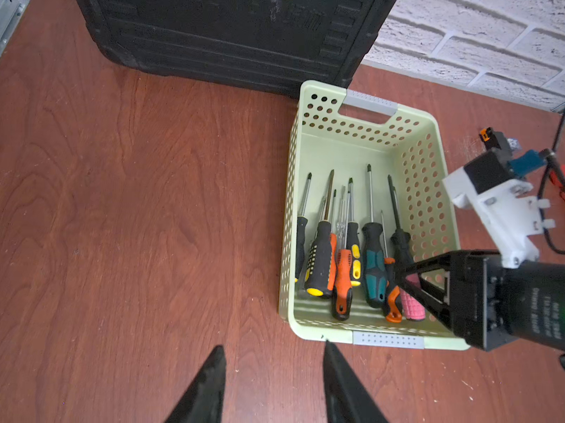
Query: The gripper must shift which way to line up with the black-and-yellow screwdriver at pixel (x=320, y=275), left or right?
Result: right
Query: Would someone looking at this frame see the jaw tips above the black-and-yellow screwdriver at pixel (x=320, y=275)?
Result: no
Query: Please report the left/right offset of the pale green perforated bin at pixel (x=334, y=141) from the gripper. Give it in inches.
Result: right 3.8 inches
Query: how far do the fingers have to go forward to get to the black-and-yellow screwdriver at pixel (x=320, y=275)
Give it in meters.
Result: 0.162 meters
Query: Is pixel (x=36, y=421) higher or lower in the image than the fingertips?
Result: lower
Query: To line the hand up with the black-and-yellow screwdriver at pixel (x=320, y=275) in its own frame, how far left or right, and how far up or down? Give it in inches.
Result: right 2.0 inches and down 4.0 inches
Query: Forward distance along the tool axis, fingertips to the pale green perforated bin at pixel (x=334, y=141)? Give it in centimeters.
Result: 35.1 centimeters
